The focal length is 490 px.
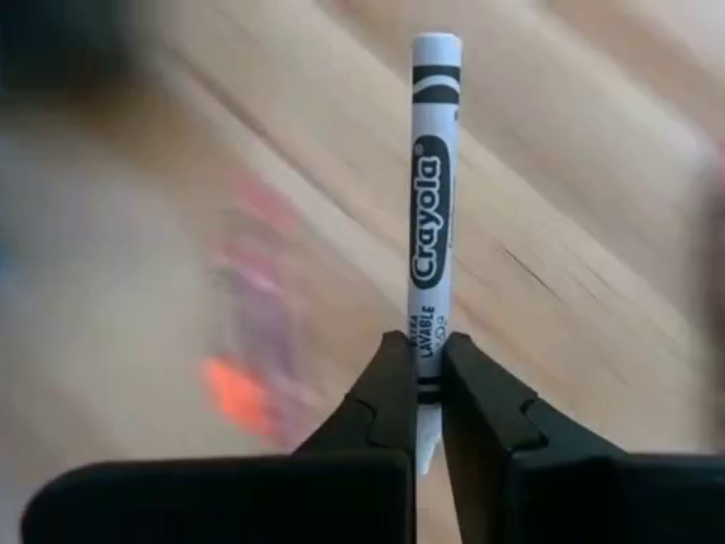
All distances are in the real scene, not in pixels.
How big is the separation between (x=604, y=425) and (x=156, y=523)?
148 millimetres

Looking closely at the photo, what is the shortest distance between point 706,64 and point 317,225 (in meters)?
0.131

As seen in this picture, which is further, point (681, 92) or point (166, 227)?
point (166, 227)

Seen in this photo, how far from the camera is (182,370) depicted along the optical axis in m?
0.182

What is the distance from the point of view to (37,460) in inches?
7.75

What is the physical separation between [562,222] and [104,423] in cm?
18.1

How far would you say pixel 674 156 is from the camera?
0.143 m

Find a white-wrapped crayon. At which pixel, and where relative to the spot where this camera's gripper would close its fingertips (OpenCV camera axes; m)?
(432, 212), offset (-0.004, -0.029, -0.020)

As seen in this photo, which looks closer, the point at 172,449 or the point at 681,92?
the point at 681,92

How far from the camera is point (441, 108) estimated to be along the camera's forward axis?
0.084m

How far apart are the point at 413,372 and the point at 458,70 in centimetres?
5.3

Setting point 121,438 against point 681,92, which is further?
point 121,438

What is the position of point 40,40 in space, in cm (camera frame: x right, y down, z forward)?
(-12.4, -8.9, 19.3)

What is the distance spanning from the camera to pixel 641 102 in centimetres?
14.5

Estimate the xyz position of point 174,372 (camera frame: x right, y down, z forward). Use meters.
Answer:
(-0.069, 0.037, 0.183)

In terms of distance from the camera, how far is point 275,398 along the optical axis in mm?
174

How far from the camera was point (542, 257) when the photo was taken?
0.501 ft

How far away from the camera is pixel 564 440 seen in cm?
6.0
